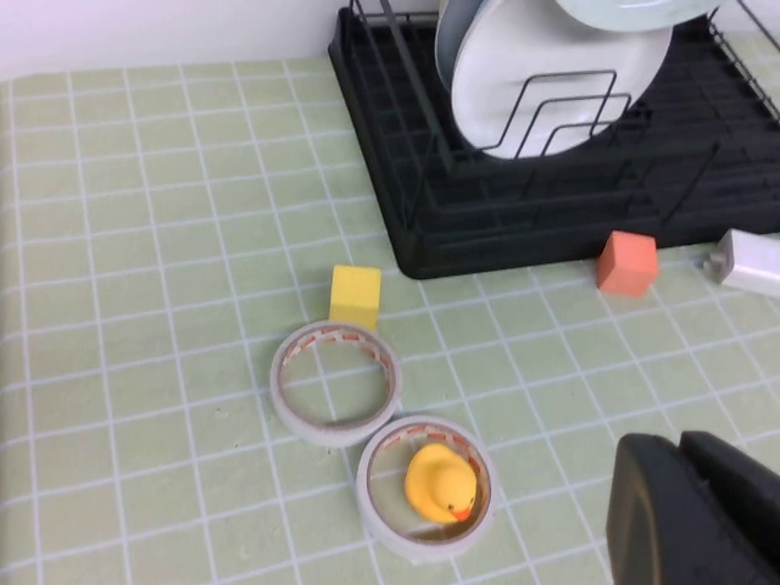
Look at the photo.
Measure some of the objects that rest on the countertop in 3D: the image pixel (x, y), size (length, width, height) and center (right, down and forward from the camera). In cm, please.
white tape roll: [335, 435]; [9.5, 9.4, 1.6]; [-3.8, 6.7, 52.6] cm
white tape roll: [432, 428]; [9.4, 9.2, 1.8]; [2.4, 13.1, 48.8] cm
yellow cube: [355, 297]; [3.8, 3.6, 3.8]; [-2.7, 0.9, 55.6] cm
orange cube: [628, 265]; [4.0, 3.8, 3.8]; [19.2, -2.0, 61.0] cm

